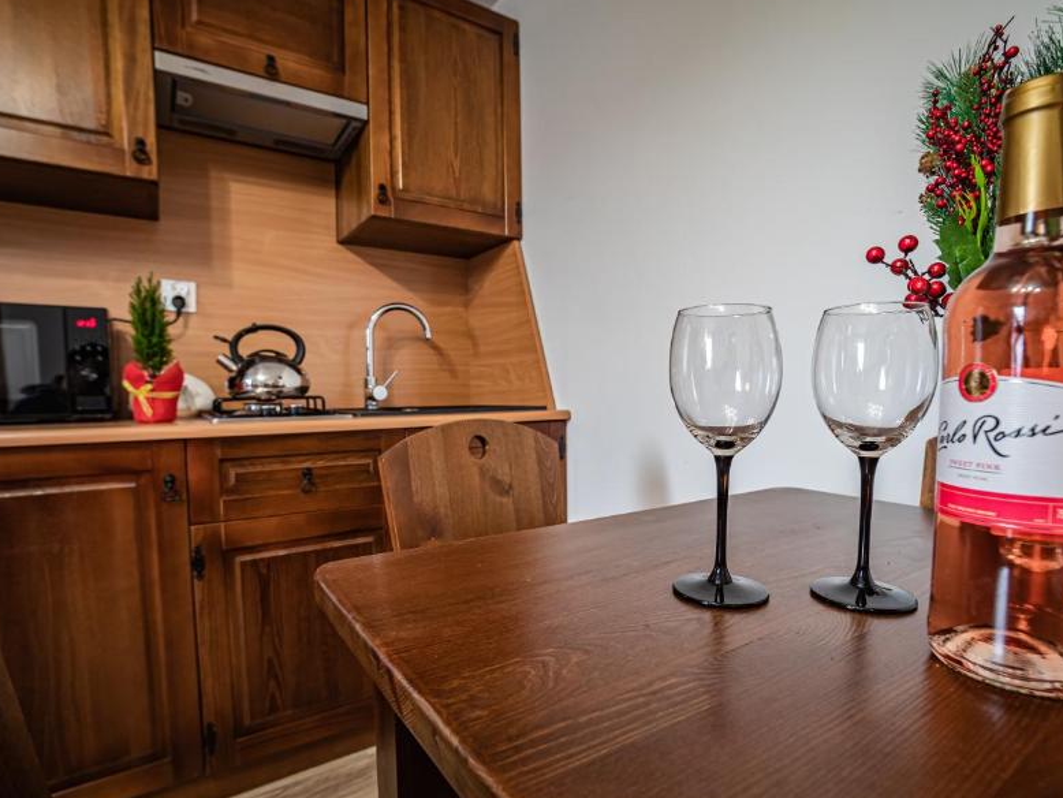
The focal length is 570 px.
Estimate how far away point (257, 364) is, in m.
1.675
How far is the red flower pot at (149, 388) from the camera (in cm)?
139.4
